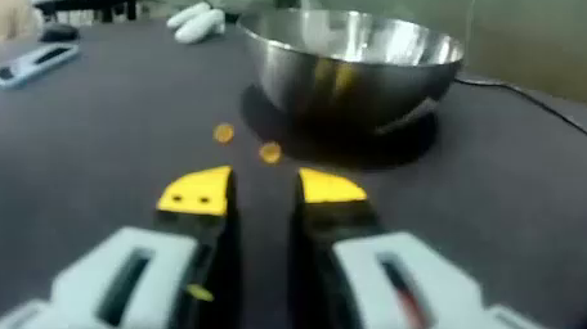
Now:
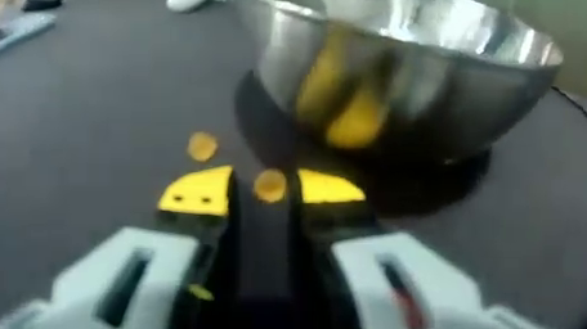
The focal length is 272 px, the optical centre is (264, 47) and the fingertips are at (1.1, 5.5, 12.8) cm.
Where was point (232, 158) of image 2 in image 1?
[236, 152]
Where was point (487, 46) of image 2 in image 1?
[420, 59]
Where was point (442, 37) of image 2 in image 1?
[388, 55]
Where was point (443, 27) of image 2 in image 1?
[389, 47]
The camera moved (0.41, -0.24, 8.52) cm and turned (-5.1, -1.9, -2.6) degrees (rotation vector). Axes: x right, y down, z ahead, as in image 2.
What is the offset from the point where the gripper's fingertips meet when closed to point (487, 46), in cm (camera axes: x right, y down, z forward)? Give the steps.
Match in image 1: (420, 59)
Lens distortion: too large to triangulate
Estimated depth: about 14.1 cm
Right of the camera: about 15.4 cm
Down from the camera: about 0.0 cm
Offset = (right, down, depth) - fingertips = (15.4, 0.0, 14.1) - (1.1, 5.5, 12.8) = (14.3, -5.5, 1.3) cm
Is that point where the fingertips would close? no
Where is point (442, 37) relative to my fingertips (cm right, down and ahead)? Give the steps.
Match in image 1: (388, 55)
Lens distortion: too large to triangulate
Estimated depth: about 17.5 cm
Right of the camera: about 13.5 cm
Down from the camera: about -0.7 cm
Offset = (right, down, depth) - fingertips = (13.5, -0.7, 17.5) - (1.1, 5.5, 12.8) = (12.4, -6.2, 4.7) cm
Is that point where the fingertips would close? no
